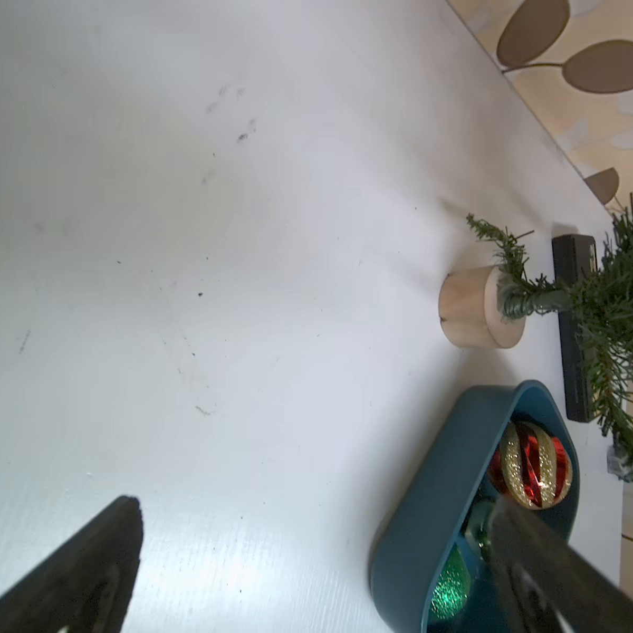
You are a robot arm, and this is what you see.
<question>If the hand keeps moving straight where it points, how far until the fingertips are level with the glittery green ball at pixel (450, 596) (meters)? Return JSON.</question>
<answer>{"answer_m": 0.088}</answer>
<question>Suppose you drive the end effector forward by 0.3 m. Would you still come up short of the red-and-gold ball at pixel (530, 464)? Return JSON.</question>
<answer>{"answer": false}</answer>
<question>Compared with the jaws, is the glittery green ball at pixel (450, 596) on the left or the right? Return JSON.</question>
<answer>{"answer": "right"}</answer>
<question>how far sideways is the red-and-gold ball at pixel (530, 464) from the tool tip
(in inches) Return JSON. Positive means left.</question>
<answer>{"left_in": -8.3}</answer>
